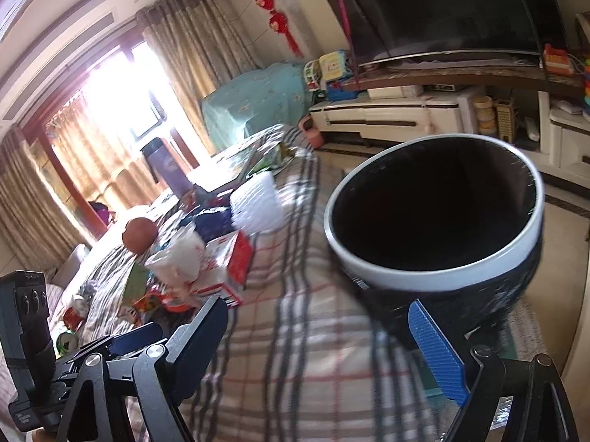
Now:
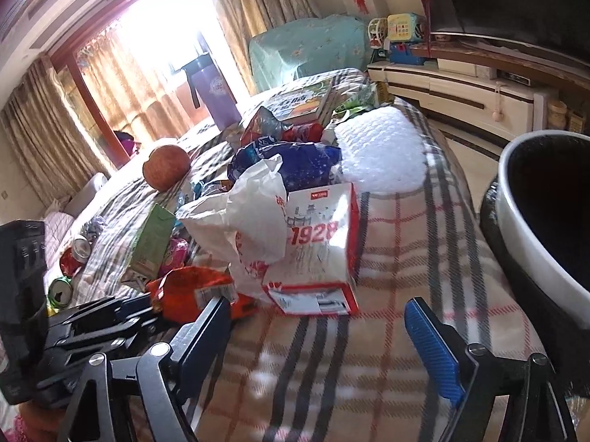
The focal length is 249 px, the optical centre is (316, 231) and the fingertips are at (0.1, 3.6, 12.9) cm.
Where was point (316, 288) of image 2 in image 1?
[212, 289]
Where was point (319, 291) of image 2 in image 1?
[215, 292]
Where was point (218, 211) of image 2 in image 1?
[163, 257]
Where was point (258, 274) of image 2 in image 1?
[187, 287]
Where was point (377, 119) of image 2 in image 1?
[255, 184]
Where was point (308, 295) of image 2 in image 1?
[214, 295]
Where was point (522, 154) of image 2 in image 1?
[366, 177]
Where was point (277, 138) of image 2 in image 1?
[206, 206]
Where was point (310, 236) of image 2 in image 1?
[215, 264]
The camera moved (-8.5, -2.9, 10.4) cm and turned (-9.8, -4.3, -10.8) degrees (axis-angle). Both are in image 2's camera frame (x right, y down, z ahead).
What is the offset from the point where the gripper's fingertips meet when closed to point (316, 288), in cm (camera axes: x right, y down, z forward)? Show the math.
Match in image 1: (212, 289)
Lens distortion: too large to triangulate
Depth by eye ≈ 12.1 cm
Right of the camera = (x - centre x) × depth / focal length = (316 - 316) × 12.1 / 249 = 0.0 cm
Down from the camera = (y - centre y) × depth / focal length = (288 - 231) × 12.1 / 249 = 2.8 cm
Offset = (right, down, depth) - fingertips = (0.0, 2.8, 12.1) - (0.1, 3.6, 12.9) = (-0.1, -0.8, -0.8) cm
Would closing now pinch that exact spot? maybe
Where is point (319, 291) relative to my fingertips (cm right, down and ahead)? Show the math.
Match in image 1: (215, 292)
Lens distortion: too large to triangulate
Depth by eye ≈ 12.3 cm
Right of the camera = (x - centre x) × depth / focal length = (319 - 316) × 12.3 / 249 = 0.1 cm
Down from the camera = (y - centre y) × depth / focal length = (291 - 231) × 12.3 / 249 = 3.0 cm
Offset = (right, down, depth) - fingertips = (0.1, 3.0, 12.3) - (0.1, 3.6, 12.9) = (0.0, -0.6, -0.6) cm
Would closing now pinch that exact spot? yes
